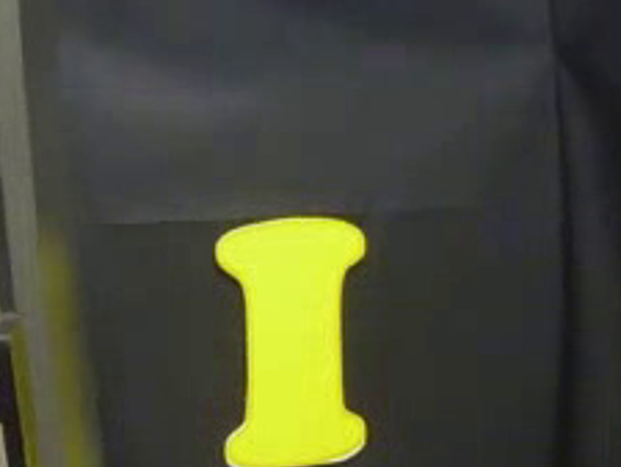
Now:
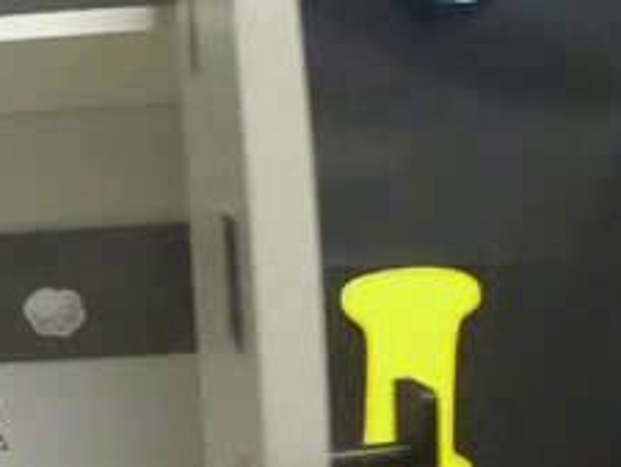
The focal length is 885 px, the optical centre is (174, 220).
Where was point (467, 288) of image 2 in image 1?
[351, 238]
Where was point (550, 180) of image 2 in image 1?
[442, 126]
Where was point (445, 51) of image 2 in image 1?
out of view
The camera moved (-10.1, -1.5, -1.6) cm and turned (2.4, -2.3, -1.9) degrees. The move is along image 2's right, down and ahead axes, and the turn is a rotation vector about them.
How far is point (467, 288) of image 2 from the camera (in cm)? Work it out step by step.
In image 1: (351, 238)
Lens distortion: too large to triangulate
Depth ≈ 96.0 cm
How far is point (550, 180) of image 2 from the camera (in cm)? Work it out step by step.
In image 1: (442, 126)
Lens distortion: too large to triangulate
Depth ≈ 98.5 cm
